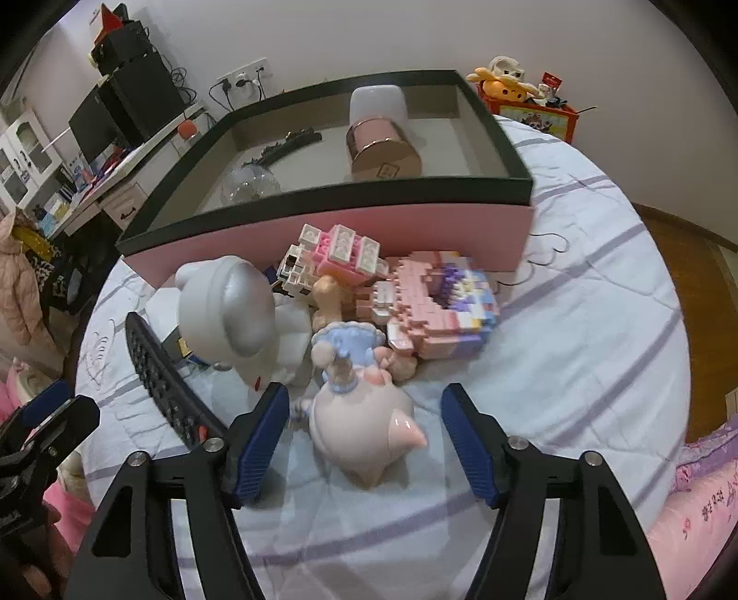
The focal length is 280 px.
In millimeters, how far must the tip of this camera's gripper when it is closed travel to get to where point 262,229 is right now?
97

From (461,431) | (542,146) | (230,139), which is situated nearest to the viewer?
(461,431)

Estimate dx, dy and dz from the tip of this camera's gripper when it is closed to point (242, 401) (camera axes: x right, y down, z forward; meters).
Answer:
(-0.065, 0.008, 0.007)

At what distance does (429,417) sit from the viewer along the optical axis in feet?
0.37

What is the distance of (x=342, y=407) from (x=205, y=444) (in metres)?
0.05

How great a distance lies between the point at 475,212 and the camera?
0.11 meters

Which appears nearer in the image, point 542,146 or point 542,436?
point 542,436

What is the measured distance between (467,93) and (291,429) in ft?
0.92

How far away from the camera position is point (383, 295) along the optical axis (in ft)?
0.40

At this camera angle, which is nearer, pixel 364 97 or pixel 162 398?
pixel 162 398

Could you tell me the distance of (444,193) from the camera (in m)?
0.11

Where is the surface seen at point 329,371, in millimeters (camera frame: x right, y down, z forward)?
(-11, 17, 89)

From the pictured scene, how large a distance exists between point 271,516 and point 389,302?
112 millimetres

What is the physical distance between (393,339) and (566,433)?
0.296ft

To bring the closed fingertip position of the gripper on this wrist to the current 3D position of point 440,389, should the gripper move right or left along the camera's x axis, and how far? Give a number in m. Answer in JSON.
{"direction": "right", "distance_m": 0.032}

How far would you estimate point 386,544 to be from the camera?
0.09 meters

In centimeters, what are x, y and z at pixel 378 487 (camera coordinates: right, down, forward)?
(0.6, 7.0, 10.3)

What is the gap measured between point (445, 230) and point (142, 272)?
0.746 feet

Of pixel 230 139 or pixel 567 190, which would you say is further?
pixel 230 139

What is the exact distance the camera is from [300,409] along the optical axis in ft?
0.40

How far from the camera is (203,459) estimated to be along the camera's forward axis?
0.07 meters

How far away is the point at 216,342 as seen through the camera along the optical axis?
0.10 meters

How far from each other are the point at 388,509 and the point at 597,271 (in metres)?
0.17

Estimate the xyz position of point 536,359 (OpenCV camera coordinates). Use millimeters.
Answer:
(81, 20, 115)

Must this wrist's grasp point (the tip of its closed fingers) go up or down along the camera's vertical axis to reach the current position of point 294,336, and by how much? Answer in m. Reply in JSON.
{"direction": "up", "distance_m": 0.027}

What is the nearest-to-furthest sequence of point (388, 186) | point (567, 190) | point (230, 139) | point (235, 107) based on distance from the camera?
point (388, 186) < point (567, 190) < point (230, 139) < point (235, 107)

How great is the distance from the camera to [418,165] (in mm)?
160
